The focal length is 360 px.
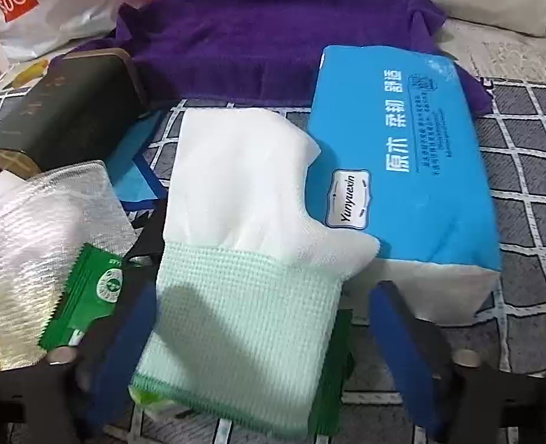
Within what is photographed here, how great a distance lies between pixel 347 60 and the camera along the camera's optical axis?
19.6 centimetres

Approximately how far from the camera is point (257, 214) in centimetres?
12.7

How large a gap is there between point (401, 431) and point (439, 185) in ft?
0.348

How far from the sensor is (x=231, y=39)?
33.8 centimetres

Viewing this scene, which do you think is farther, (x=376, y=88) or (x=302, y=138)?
(x=376, y=88)

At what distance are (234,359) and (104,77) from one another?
0.220m

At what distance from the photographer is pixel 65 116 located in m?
0.203

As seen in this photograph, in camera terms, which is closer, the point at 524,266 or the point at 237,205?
the point at 237,205

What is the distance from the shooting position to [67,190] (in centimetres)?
15.6

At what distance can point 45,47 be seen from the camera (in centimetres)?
41.0

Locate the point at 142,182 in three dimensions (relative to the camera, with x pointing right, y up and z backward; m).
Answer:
(-0.090, 0.026, -0.232)

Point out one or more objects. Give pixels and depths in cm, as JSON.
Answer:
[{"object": "green packet", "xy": [93, 290], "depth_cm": 14.3}, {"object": "green-cuffed glove", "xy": [244, 302], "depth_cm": 11.8}]

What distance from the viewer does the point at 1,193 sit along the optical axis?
158 millimetres

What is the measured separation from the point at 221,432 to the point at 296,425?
0.055 metres

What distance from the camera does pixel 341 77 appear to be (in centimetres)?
18.5

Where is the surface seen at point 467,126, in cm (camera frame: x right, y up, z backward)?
(9.5, 4.4, -15.1)

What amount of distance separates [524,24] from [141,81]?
17.74 inches

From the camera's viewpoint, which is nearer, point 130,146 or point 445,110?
point 445,110
